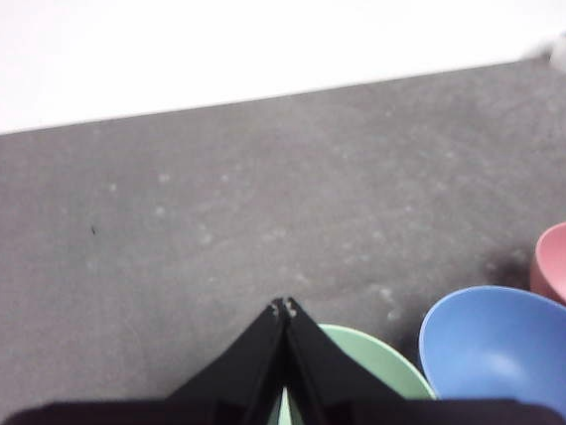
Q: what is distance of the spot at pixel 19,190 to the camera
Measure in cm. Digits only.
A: 59
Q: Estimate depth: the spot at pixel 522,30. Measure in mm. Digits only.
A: 969
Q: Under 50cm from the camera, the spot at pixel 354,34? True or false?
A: False.
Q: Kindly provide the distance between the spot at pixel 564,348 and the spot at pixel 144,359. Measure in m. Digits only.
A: 0.35
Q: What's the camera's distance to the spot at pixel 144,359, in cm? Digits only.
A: 39
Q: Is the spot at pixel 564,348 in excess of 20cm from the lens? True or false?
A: True.
